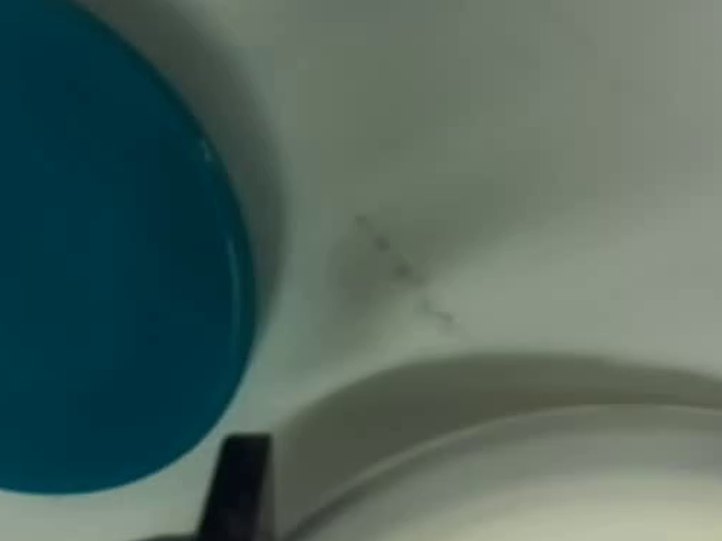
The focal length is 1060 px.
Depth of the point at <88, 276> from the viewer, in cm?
It's 18.0 cm away.
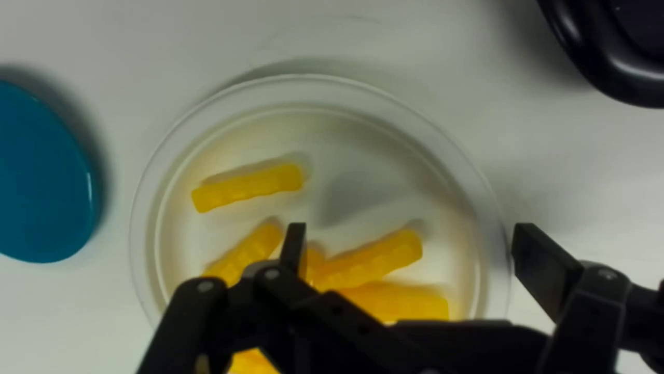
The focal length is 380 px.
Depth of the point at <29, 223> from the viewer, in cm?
It's 20.3 cm away.
